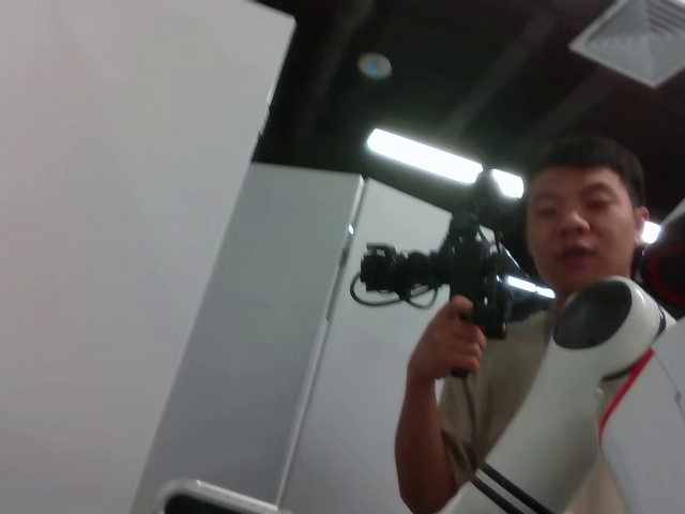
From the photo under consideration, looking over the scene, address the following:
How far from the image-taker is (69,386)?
2.592 feet

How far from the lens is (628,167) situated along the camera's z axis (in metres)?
0.867

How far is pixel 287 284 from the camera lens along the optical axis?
4.606ft

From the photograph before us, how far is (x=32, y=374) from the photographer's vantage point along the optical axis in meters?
0.783

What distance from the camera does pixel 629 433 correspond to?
399 mm

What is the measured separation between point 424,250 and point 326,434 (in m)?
0.462

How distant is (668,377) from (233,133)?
0.700 metres

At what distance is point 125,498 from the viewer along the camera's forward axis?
777mm

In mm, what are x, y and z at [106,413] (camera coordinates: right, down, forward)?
(-276, 186, 794)

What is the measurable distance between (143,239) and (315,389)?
567 millimetres

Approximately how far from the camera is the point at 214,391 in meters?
1.323

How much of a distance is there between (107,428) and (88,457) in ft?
0.124

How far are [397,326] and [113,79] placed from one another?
2.457 ft

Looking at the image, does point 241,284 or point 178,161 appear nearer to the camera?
point 178,161

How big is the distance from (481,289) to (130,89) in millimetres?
553

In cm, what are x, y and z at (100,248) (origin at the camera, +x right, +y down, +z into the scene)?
(-30.3, -1.4, 84.6)

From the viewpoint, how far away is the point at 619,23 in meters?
2.700

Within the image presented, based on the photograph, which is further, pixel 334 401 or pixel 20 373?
pixel 334 401

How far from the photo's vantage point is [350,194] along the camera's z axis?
1.482m

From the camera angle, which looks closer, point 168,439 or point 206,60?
point 206,60

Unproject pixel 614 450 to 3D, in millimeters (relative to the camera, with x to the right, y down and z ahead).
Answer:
(174, 118, 409)
